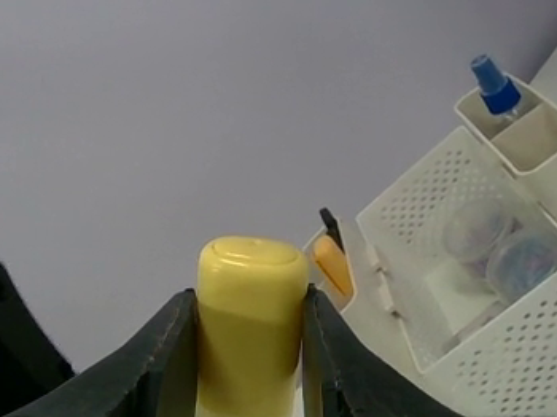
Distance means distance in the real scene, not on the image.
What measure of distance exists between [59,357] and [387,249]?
1.276ft

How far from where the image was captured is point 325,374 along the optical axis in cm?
9.5

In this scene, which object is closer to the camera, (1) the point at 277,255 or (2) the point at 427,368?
(1) the point at 277,255

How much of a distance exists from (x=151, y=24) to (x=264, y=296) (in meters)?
0.455

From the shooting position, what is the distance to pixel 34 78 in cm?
51.2

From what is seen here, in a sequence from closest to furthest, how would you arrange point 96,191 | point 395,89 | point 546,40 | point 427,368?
1. point 427,368
2. point 96,191
3. point 395,89
4. point 546,40

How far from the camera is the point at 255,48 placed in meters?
0.573

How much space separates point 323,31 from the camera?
593 mm

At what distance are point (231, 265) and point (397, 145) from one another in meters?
0.532

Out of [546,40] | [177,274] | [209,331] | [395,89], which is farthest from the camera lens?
[546,40]

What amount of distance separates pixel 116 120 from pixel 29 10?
4.30 inches

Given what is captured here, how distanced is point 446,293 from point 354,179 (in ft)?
0.490

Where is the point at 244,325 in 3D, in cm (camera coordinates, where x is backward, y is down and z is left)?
(-13.3, 2.5, 0.7)

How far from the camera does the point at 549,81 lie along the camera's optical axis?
2.106ft

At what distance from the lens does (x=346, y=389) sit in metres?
0.088

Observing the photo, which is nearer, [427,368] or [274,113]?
[427,368]

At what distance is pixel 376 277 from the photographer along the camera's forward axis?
1.506ft

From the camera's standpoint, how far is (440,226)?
0.562 m

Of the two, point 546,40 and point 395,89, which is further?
point 546,40

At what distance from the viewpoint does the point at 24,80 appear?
51.0 cm

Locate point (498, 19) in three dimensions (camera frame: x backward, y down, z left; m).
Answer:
(-0.659, -0.196, -0.229)

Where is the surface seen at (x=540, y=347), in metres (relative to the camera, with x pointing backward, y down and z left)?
(-0.377, 0.084, -0.158)

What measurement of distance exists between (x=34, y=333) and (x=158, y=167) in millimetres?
381
